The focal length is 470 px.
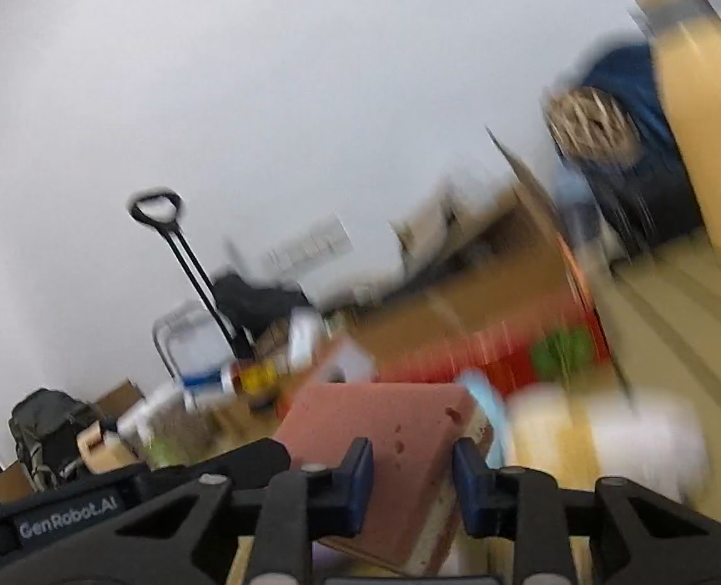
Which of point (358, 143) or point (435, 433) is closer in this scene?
point (435, 433)

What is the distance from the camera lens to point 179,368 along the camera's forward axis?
4.757 ft

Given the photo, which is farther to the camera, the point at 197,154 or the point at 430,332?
the point at 197,154

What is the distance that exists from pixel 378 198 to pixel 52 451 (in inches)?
53.94

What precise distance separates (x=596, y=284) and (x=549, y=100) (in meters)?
0.579

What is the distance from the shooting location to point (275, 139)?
1175 millimetres

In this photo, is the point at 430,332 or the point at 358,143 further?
the point at 358,143

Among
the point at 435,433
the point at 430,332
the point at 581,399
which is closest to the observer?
the point at 435,433

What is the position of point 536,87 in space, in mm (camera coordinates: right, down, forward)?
(400, -501, 977)

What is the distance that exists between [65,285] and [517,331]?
1669 millimetres

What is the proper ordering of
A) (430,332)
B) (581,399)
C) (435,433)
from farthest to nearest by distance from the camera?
1. (430,332)
2. (581,399)
3. (435,433)

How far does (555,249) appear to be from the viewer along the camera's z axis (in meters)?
0.535

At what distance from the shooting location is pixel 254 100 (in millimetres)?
1157

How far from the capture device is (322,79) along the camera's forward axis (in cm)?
110.1

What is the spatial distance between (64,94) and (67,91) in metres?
0.019

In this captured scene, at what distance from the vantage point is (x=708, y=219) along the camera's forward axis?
404mm

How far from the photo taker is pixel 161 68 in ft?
3.906

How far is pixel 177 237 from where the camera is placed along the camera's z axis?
107.4 cm

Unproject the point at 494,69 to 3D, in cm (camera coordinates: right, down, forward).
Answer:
(30.1, -54.3, 99.2)

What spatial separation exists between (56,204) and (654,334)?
5.785ft

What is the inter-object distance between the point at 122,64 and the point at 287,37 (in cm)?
58.0

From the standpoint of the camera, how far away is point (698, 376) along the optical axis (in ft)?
0.871

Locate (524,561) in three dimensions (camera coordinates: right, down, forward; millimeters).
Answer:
(24, 40, 57)
